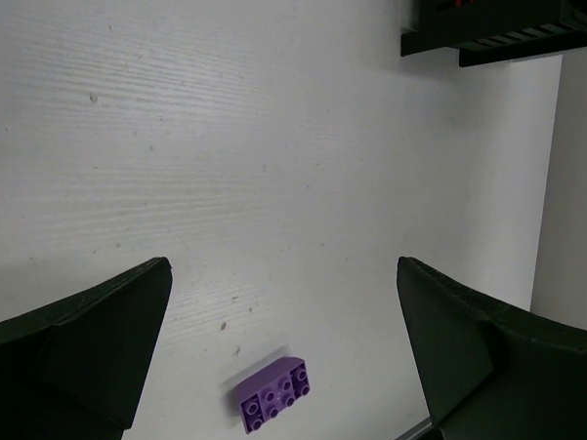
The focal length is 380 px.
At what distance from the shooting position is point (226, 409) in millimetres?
296

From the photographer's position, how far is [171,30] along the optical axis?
0.755 feet

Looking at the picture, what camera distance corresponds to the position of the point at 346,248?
1.142 ft

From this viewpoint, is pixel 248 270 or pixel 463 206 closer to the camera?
pixel 248 270

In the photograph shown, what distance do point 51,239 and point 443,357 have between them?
205mm

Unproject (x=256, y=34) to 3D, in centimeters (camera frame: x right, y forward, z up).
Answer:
(-2.6, 26.4, 12.8)

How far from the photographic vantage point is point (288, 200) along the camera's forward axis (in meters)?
0.301

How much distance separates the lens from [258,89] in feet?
0.890

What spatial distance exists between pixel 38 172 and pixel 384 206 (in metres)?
0.280

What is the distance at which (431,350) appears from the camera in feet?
0.370

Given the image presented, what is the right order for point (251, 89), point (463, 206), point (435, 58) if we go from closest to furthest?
1. point (251, 89)
2. point (435, 58)
3. point (463, 206)

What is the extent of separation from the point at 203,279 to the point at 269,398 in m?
0.109

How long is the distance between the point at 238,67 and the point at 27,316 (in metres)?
0.213

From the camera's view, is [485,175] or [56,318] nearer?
[56,318]

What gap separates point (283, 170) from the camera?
0.294m

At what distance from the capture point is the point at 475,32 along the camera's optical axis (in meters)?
0.298

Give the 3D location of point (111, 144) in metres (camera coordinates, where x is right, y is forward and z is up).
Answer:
(-0.105, 0.220, 0.043)

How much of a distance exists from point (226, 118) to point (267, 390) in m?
0.204

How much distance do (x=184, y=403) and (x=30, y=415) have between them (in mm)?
221

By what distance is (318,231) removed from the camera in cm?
32.5

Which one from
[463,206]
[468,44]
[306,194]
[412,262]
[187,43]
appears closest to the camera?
[412,262]

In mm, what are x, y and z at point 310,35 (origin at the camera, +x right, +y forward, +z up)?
(13, 290, 140)

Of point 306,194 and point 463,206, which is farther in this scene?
point 463,206
